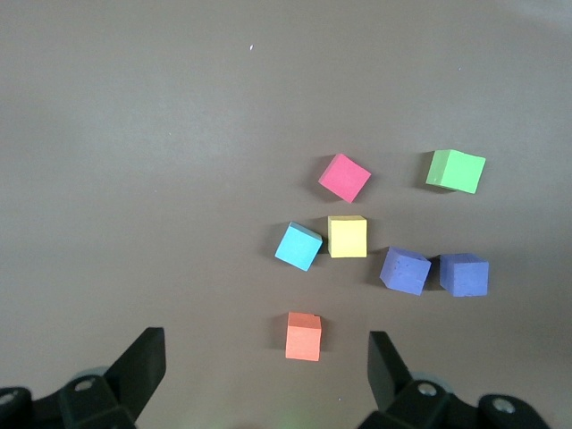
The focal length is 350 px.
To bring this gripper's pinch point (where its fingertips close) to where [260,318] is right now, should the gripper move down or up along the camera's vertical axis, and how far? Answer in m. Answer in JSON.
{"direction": "down", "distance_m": 0.132}

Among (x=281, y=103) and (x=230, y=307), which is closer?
(x=281, y=103)

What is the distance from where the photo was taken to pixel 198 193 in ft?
2.088

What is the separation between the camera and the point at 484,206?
2.071ft

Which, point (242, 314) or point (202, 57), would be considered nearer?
point (202, 57)

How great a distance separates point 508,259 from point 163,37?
0.744 meters

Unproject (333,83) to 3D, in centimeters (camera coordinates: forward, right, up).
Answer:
(60.4, 7.9, 23.6)

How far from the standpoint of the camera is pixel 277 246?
0.649 meters

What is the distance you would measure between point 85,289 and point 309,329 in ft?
1.444

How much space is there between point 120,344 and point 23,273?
0.230m

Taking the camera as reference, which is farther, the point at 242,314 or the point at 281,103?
the point at 242,314

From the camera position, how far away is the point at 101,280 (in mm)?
665

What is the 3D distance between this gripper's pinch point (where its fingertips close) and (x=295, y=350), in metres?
0.487

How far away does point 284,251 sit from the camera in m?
0.589

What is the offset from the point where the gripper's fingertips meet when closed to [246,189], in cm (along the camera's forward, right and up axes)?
(47.0, -6.7, 11.4)

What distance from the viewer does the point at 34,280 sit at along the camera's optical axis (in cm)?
66.7

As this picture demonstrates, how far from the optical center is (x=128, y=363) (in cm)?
11.9

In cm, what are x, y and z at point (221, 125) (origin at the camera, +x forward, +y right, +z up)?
(61.7, -12.1, 16.6)

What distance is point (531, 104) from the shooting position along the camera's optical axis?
60.2cm

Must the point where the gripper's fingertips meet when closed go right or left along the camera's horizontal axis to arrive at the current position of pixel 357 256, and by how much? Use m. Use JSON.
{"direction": "right", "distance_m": 0.138}

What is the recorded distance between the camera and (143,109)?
615mm

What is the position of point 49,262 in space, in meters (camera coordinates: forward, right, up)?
(0.661, -0.461, -0.085)

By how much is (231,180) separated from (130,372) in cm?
53.1

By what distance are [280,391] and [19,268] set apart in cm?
56.4

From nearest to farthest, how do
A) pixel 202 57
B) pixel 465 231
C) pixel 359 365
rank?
pixel 202 57 < pixel 465 231 < pixel 359 365

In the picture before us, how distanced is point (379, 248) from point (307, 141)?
9.38 inches

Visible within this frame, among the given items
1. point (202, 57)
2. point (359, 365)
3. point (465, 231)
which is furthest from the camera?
point (359, 365)
